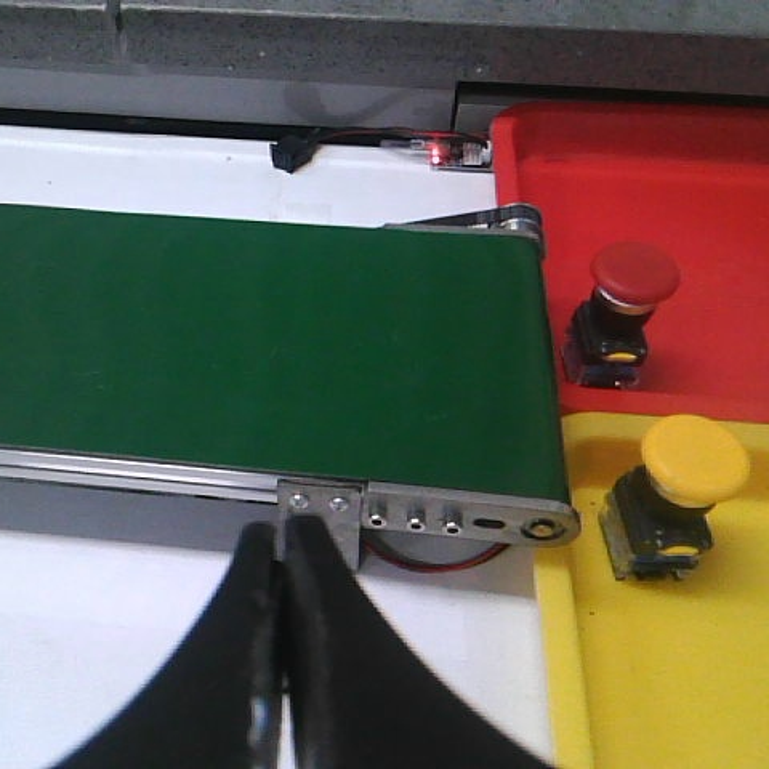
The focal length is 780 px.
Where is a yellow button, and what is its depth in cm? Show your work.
Pixel: (683, 483)
Endpoints: (696, 417), (696, 507)
Size in the image = 507 - 417 = 90 px
Real size ~ 3.5 cm
Distance from the camera = focal length * real size / size in the image = 780 * 3.5 / 90 = 30.3 cm
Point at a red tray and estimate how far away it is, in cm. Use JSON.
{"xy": [715, 178], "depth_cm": 50.4}
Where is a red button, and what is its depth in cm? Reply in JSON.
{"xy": [627, 295], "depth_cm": 34.6}
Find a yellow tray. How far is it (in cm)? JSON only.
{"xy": [667, 675], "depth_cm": 31.0}
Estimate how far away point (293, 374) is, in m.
0.330
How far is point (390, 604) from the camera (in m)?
0.336
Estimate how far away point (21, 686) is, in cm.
32.1
